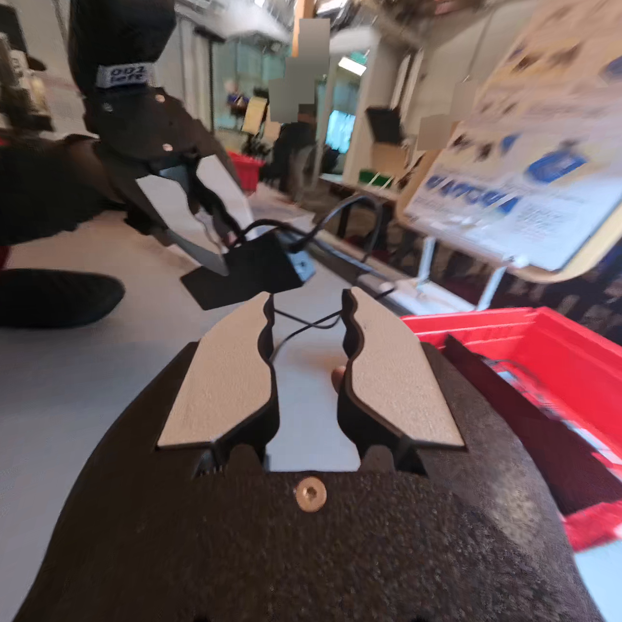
Pixel (86, 32) is how far from the poster at pixel (525, 175)? Tell me briefly.
It's about 54.5 cm.
Which of the bin at pixel (538, 370) and pixel (8, 181) is the camera farther from? Tell me briefly.
Probably the bin at pixel (538, 370).
Compare the depth of pixel (512, 255) and pixel (86, 32); which is closer to the camera? Tell me briefly.
Should be pixel (86, 32).
is the poster at pixel (525, 175) further away than 80 cm from cam
No.
Which has more distance from the camera: pixel (436, 261) or pixel (185, 362)? Tell me briefly.
pixel (436, 261)
Let me know the depth of pixel (20, 414). Tell me briefly.
Around 24.3 cm.
How far is pixel (512, 255) located from the bin at pixel (538, 370)? Tell me briefly.
They're about 18.4 cm apart.
Need depth of pixel (576, 376) from the camera. Tell me briefly.
Around 36.4 cm.
